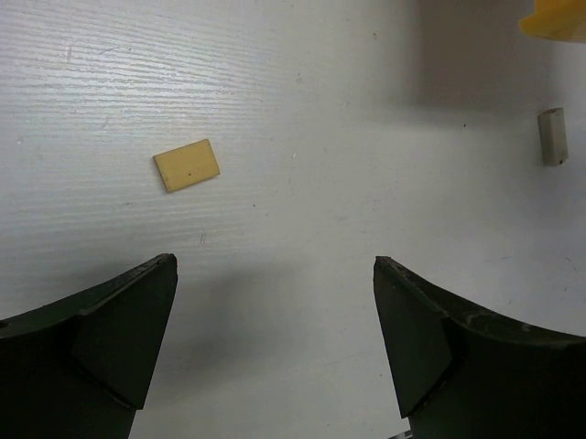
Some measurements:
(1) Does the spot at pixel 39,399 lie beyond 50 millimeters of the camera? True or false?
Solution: True
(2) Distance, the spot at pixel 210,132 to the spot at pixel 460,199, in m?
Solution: 0.227 meters
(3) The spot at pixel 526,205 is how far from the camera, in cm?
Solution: 36.0 centimeters
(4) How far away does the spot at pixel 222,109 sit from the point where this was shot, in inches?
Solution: 8.7 inches
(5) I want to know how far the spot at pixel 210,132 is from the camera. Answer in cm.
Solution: 21.9 centimeters
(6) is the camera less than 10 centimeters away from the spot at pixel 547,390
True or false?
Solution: True
